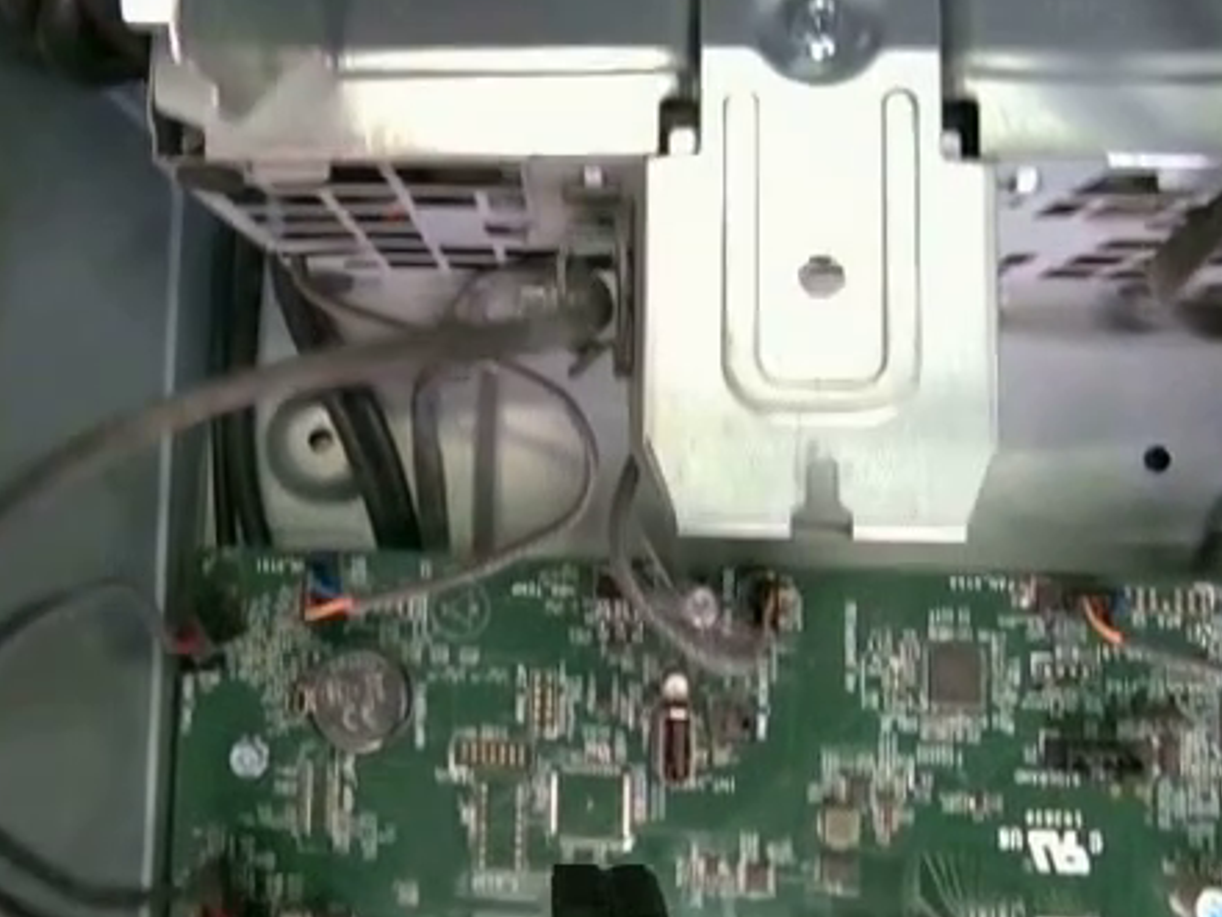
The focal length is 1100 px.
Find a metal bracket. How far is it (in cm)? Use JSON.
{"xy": [816, 247], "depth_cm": 15.0}
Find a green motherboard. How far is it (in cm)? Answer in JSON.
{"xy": [957, 802], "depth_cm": 22.2}
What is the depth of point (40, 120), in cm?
17.6
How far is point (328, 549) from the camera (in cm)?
25.0
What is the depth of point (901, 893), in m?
0.221
